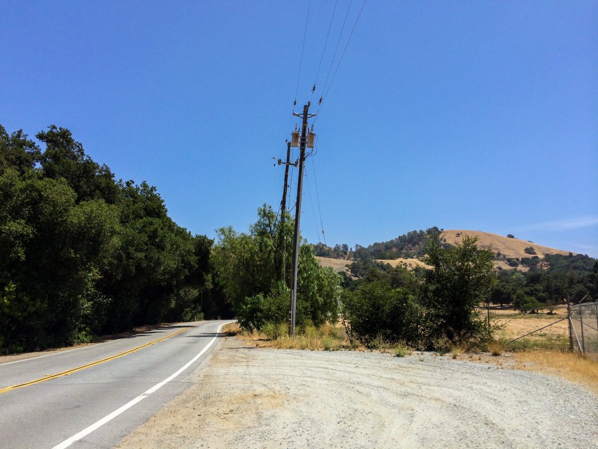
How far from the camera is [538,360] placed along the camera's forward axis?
48.0 ft

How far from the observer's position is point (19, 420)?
696cm

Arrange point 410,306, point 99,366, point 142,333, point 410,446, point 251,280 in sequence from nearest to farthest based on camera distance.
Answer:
point 410,446, point 99,366, point 410,306, point 251,280, point 142,333

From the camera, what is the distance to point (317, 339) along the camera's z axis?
808 inches

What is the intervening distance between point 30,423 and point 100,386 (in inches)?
130

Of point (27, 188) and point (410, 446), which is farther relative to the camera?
point (27, 188)

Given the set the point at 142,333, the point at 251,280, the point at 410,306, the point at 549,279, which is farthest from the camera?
the point at 549,279

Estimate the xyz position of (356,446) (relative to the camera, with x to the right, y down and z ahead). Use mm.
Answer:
(737, 2843, 5637)

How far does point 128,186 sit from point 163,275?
392 inches

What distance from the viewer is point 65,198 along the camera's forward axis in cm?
2091

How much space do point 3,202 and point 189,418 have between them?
17723 millimetres

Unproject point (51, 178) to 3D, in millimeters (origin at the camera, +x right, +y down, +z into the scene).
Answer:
(-15660, -2933, 27875)

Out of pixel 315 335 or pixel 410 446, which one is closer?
pixel 410 446

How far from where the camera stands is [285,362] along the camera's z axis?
46.5 feet

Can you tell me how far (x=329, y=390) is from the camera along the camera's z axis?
9195 mm

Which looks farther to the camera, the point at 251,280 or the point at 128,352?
the point at 251,280

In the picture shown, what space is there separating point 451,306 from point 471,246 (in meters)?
2.65

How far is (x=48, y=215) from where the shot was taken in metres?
20.4

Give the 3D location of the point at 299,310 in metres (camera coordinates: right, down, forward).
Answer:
(0.02, 4.73, 24.17)

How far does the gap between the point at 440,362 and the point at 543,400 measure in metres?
5.79

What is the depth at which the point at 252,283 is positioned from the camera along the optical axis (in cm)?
3062

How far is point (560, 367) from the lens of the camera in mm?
12664

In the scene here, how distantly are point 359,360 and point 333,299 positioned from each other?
16401 mm
